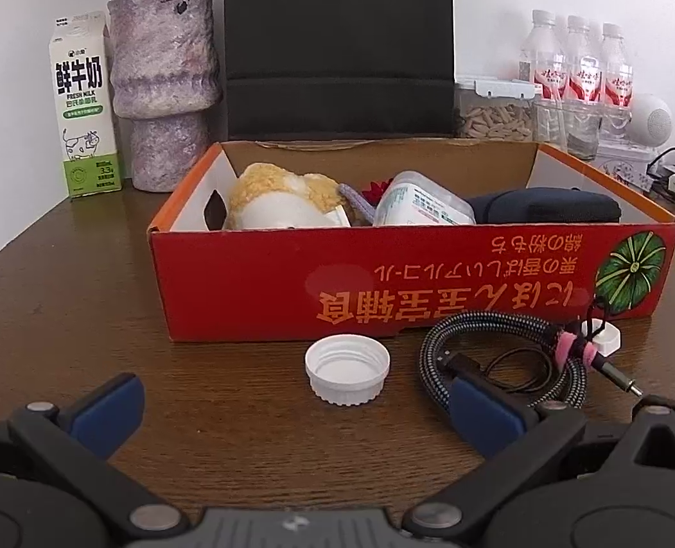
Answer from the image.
Input: How far is the red cardboard box at x=275, y=291 from me, looking through this camera (centimetres)?
Output: 25.2
Input: How far is the black paper bag at x=336, y=28 from where the picture was taken (centimetres)?
Output: 47.0
Input: Estimate how far from the lens the milk carton at x=84, y=109 is. Give it in centimetres.
Output: 49.6
Input: what's the real distance the plush toy at x=282, y=201 to the white bottle at x=419, y=208
Give it in centimetres.
Output: 9.3
Input: Calculate the distance from the milk carton at x=84, y=109 to the black paper bag at x=336, y=28. Give it in centimetres.
Output: 31.4
Input: Tell me if pixel x=176, y=113 is nearer to the camera than 20cm. (Y/N)
Output: N
